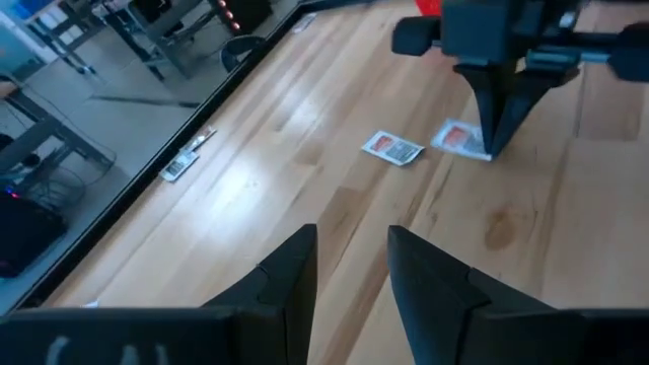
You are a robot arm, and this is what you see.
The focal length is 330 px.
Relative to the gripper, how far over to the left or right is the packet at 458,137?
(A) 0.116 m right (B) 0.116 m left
A

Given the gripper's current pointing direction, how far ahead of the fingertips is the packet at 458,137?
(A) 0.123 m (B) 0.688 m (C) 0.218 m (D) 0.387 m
C

